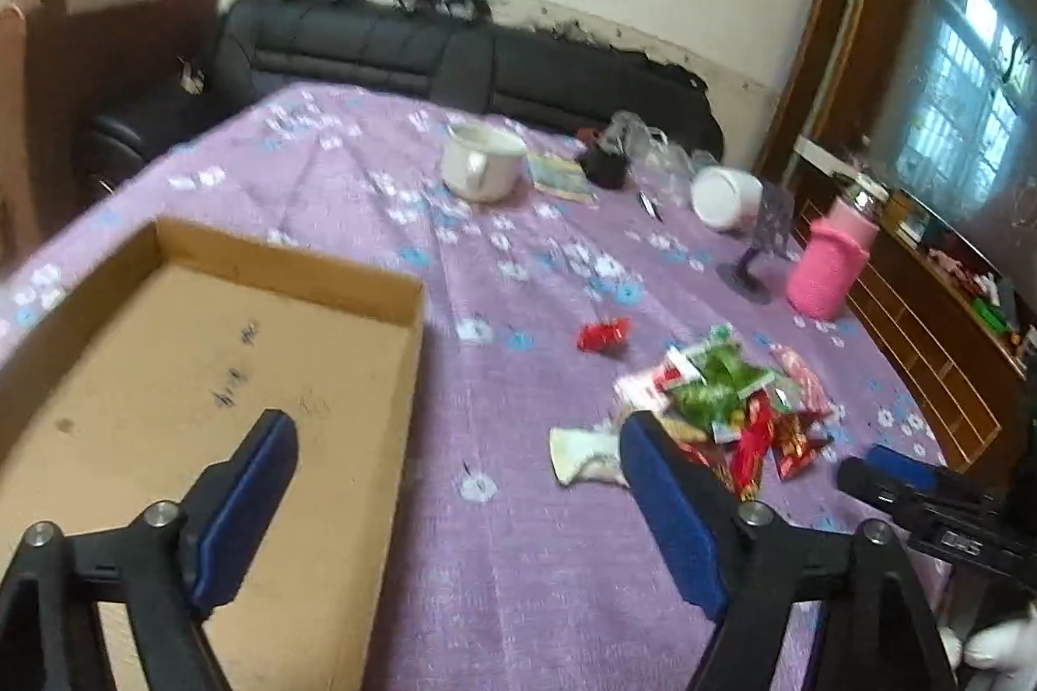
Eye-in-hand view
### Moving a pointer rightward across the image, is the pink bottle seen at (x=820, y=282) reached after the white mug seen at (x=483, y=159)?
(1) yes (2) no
1

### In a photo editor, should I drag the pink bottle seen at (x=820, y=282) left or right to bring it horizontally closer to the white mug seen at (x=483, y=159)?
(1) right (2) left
2

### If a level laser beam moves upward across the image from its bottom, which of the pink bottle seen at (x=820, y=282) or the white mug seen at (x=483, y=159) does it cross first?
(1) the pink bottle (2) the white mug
1

